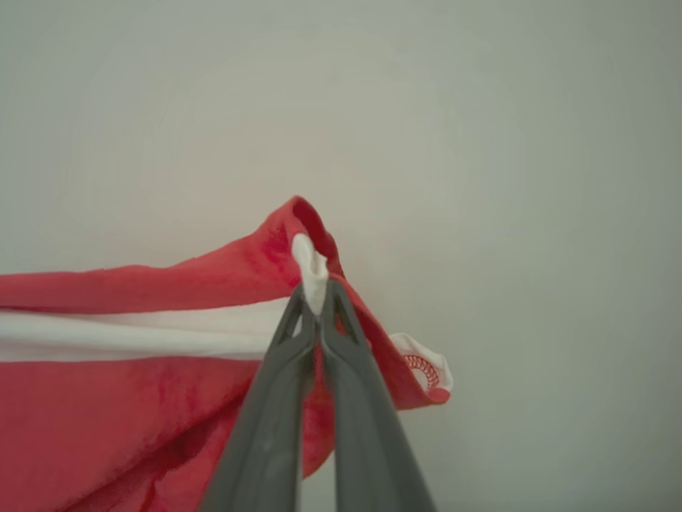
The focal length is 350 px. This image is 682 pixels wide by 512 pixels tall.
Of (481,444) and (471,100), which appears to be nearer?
(471,100)

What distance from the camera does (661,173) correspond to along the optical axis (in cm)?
20.9

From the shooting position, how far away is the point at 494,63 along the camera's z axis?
0.197 meters

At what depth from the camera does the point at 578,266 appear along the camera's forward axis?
0.229 m

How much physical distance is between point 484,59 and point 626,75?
3.18 inches

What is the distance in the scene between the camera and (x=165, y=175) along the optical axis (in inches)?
8.87

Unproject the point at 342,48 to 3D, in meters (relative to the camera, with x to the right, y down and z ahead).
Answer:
(0.001, -0.120, 0.200)

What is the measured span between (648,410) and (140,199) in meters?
0.400

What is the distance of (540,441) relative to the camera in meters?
0.276

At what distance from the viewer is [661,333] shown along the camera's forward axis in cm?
24.1

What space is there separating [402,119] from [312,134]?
0.055 metres

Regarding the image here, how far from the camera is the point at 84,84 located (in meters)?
0.214

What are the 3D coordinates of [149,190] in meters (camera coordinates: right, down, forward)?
(-0.129, -0.044, 0.229)

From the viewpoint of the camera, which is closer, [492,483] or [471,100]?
[471,100]

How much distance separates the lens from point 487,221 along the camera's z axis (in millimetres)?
224

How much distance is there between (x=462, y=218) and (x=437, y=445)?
18.6 cm

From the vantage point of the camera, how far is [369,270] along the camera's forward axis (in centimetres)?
23.8

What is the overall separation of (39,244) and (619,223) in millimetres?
397

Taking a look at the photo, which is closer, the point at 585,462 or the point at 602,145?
the point at 602,145

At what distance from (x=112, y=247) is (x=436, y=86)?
0.240 meters

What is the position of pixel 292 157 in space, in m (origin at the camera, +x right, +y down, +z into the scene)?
(-0.031, -0.062, 0.218)
